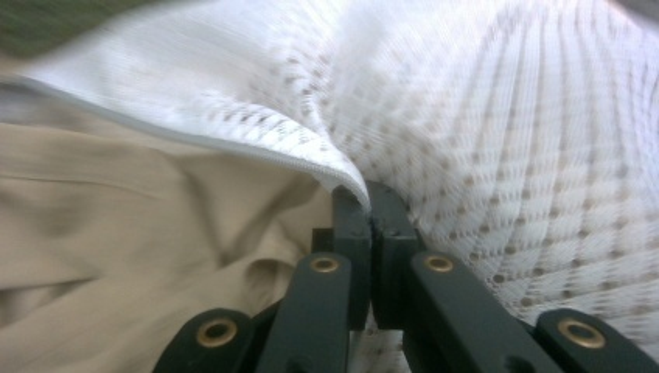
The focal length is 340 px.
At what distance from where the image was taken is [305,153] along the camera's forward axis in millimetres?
96

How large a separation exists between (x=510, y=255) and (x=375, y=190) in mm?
42

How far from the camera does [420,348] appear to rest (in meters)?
0.07

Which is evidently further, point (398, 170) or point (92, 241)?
point (92, 241)

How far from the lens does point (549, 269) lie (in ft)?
0.29

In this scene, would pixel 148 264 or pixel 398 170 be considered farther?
pixel 148 264

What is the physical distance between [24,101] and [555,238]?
26.2 cm

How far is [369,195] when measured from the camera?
0.10 meters

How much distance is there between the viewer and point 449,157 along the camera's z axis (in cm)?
9.9

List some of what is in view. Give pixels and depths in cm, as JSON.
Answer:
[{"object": "beige cloth", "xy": [142, 233], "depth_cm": 17.3}]

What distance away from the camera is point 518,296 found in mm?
92

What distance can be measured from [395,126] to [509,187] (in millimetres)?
39

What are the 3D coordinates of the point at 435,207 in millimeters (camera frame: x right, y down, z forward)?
(32, 6, 102)

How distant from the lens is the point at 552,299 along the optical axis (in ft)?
0.29

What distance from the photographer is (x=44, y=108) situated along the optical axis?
0.19 meters

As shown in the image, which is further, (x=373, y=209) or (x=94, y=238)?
(x=94, y=238)

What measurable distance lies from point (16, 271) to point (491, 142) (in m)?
0.20

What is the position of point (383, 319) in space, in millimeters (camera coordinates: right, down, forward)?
(13, 31, 80)
